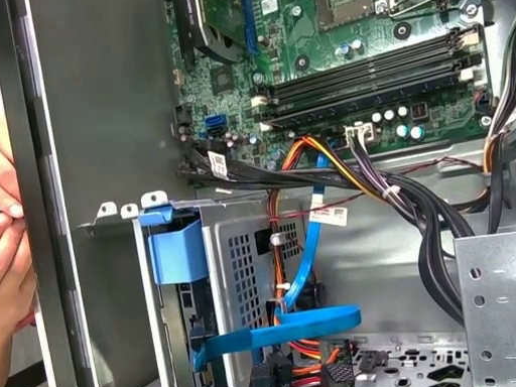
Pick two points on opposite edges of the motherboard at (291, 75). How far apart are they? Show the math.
Real span ≈ 24.7 cm
Opposite edges: (173, 75), (486, 75)
Span in pixels = 486 − 173 = 313 px
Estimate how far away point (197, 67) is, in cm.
34.7
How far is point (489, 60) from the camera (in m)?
0.259
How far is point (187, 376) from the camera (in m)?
0.213
